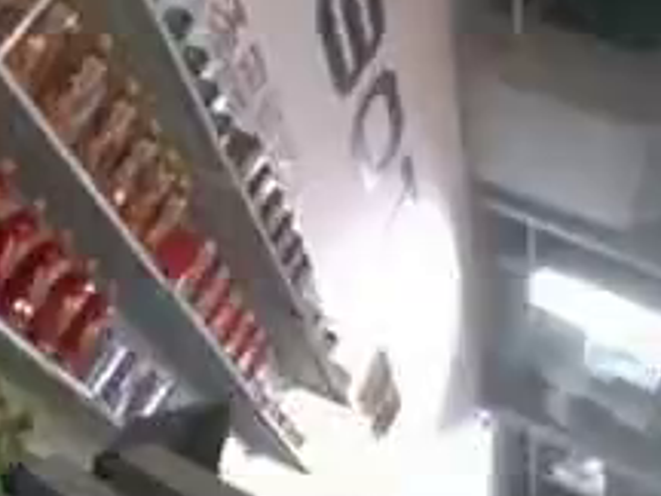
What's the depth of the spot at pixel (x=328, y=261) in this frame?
The depth is 451.1 cm.

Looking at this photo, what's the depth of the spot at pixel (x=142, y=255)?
Estimated at 235.8 cm.

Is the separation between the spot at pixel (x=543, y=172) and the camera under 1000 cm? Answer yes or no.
yes

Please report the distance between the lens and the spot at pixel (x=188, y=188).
Maybe 246.6 cm.

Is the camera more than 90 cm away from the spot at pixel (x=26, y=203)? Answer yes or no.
yes

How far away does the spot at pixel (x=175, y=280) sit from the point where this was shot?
It's about 254.9 cm away.

